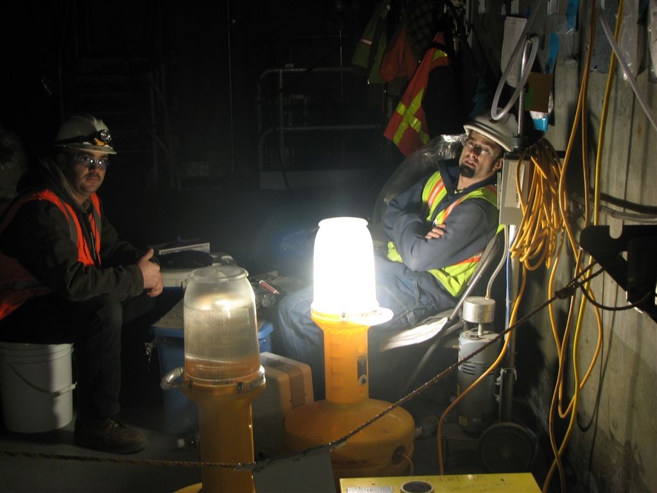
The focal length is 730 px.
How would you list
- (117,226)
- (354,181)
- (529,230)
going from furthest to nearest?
1. (354,181)
2. (117,226)
3. (529,230)

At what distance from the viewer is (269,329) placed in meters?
3.47

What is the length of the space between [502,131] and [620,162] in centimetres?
98

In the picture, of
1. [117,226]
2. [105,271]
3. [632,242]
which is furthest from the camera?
[117,226]

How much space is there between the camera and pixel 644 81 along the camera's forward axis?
1.99 m

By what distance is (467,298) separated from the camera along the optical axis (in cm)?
311

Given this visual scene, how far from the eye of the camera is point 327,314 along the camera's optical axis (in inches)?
106

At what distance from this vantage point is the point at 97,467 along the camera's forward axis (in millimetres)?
3025

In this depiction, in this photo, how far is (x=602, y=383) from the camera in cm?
249

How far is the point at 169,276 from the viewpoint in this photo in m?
3.83

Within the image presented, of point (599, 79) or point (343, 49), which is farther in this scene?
point (343, 49)

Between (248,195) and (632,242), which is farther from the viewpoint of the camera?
(248,195)

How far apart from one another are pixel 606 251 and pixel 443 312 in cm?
192

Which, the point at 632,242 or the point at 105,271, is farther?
the point at 105,271

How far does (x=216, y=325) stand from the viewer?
213cm

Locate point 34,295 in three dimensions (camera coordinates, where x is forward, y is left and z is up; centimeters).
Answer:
(321, 129, -22)

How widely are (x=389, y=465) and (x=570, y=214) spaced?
1.14 meters

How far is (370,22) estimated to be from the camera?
18.0ft

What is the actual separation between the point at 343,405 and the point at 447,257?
0.95m

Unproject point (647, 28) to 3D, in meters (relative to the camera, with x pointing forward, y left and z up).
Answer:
(1.91, -0.83, 0.57)

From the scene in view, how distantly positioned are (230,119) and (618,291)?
5489 mm

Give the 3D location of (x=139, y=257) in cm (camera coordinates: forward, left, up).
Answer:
(361, 93, -6)

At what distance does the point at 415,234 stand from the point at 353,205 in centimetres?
264
